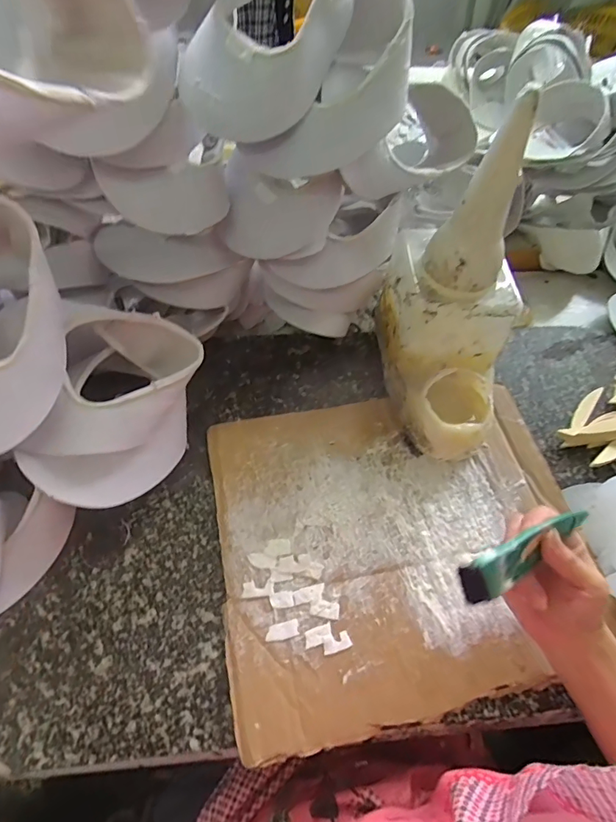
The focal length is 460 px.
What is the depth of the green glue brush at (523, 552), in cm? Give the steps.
Edges: (462, 588), (588, 515)
Physical span across the view ≈ 9.9 cm
Span in pixels = √((588 − 462)² + (588 − 515)²) = 146 px
Distance from the camera = focal length × physical span ÷ span in pixels = 460 × 9.9 ÷ 146 = 31.2 cm
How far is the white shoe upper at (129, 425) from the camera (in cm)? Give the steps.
Edges: (144, 315), (78, 508)
Physical span across the view ≈ 17.9 cm
Span in pixels = √((144 − 78)² + (508 − 315)²) = 204 px
Distance from the camera = focal length × physical span ÷ span in pixels = 460 × 17.9 ÷ 204 = 40.4 cm
